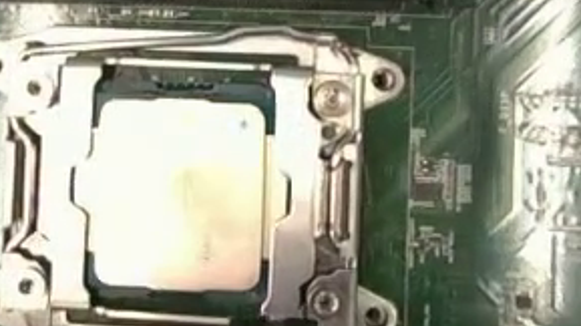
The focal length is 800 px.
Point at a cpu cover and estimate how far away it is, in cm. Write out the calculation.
Location: (49, 180)
Opposite edges: (10, 185), (358, 196)
Size in pixels = √((358 − 10)² + (196 − 185)²) = 348 px
Physical size ≈ 8.1 cm
Depth = focal length × physical size ÷ size in pixels = 800 × 8.1 ÷ 348 = 18.6 cm
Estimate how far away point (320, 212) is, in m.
0.183
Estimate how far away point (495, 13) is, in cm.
19.0
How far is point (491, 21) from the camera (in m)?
0.190
